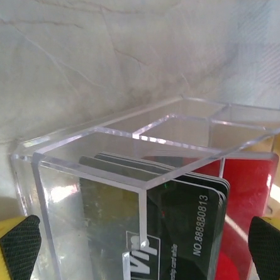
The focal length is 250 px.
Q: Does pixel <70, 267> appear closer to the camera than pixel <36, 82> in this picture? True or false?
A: false
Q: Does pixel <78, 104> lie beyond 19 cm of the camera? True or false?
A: false
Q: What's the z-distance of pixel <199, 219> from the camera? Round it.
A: Along the camera's viewing axis, pixel <199, 219> is 10 cm out.
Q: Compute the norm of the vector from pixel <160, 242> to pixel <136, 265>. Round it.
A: Pixel <160, 242> and pixel <136, 265> are 2 cm apart.
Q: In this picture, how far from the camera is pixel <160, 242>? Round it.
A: In camera coordinates, pixel <160, 242> has a depth of 11 cm.
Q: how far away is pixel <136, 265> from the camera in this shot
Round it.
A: Pixel <136, 265> is at a depth of 12 cm.
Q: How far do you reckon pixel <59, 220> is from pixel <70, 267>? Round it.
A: The 3D distance between pixel <59, 220> and pixel <70, 267> comes to 3 cm.
